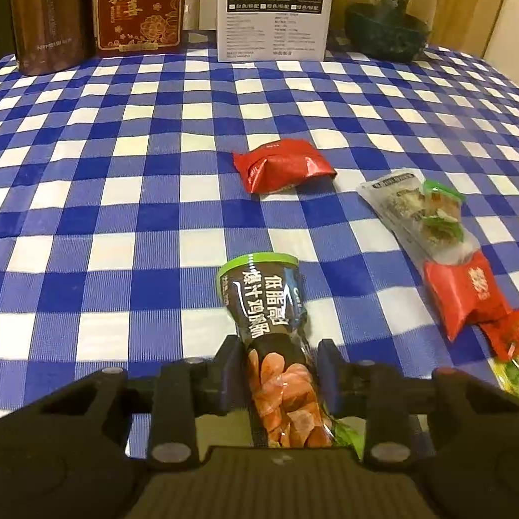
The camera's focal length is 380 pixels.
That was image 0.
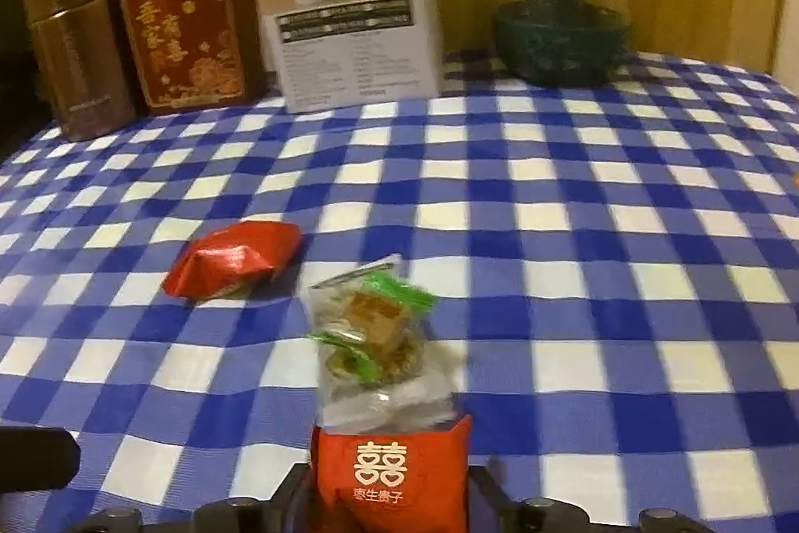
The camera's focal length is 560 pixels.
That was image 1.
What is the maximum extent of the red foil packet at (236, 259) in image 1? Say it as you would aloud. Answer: eight centimetres
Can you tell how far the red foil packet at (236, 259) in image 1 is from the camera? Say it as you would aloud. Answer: twenty-six centimetres
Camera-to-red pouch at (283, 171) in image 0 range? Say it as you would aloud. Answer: twenty-five centimetres
